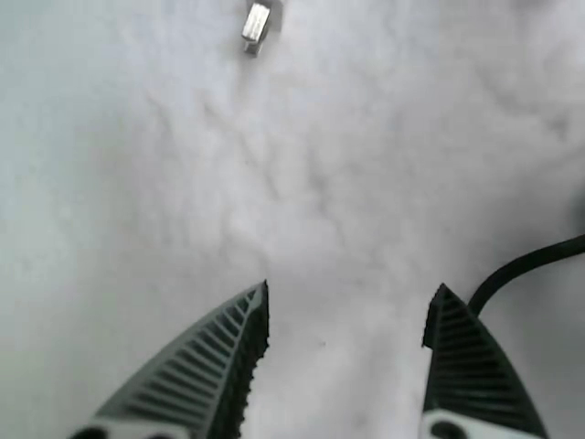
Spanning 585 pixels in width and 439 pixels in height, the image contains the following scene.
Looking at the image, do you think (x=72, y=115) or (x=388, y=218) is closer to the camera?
(x=388, y=218)

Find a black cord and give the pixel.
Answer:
[530, 265]

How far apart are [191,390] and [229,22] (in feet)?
0.39

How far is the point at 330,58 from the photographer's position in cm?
13.7

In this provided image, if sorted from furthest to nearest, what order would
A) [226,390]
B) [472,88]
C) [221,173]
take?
1. [221,173]
2. [472,88]
3. [226,390]

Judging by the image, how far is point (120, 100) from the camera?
0.16 meters

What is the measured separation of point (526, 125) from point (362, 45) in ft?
0.18

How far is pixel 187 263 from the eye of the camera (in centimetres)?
15.2

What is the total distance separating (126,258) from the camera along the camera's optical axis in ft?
0.52

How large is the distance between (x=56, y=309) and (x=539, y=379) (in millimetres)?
173

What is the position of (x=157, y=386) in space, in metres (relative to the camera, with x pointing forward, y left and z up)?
(0.087, 0.026, -0.036)

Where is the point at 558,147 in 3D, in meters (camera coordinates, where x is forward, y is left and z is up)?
(0.122, -0.080, 0.020)

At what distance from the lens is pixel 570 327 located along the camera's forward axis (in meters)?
0.12

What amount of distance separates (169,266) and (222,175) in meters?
0.04

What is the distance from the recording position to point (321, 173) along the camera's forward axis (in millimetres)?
139

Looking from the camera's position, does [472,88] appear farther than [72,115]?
No

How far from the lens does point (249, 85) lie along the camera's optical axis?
0.14 metres

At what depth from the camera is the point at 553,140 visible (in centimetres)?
12.2
